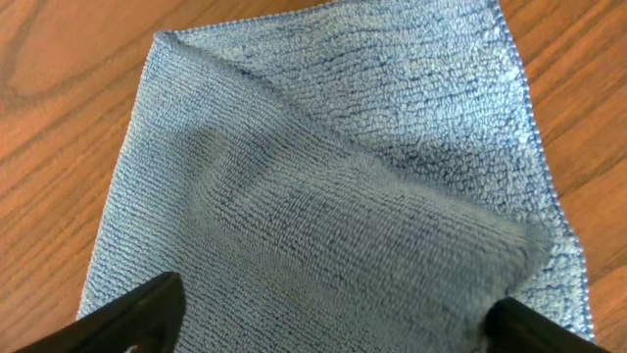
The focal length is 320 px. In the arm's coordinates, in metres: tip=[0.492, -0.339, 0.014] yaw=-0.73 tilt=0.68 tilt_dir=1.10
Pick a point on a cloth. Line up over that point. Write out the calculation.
Cloth: pixel (331, 185)
Spot straight below the gripper: (314, 288)
Error right in the picture ≈ 0.005 m
Error up in the picture ≈ 0.032 m
Picture right, in the arm's axes = (cos(yaw), sin(yaw)) = (cos(-0.73), sin(-0.73)) = (0.745, -0.667)
Picture up, in the arm's axes = (-sin(yaw), cos(yaw)) = (0.667, 0.745)
Move = error right × picture right + error up × picture up = 0.005 × (0.745, -0.667) + 0.032 × (0.667, 0.745) = (0.025, 0.021) m
Target = tip + move = (0.492, -0.339) + (0.025, 0.021) = (0.517, -0.318) m
Length of the move = √(0.025² + 0.021²) = 0.033 m
Already lined up (within 0.02 m)? 0.033 ≥ 0.02, so no
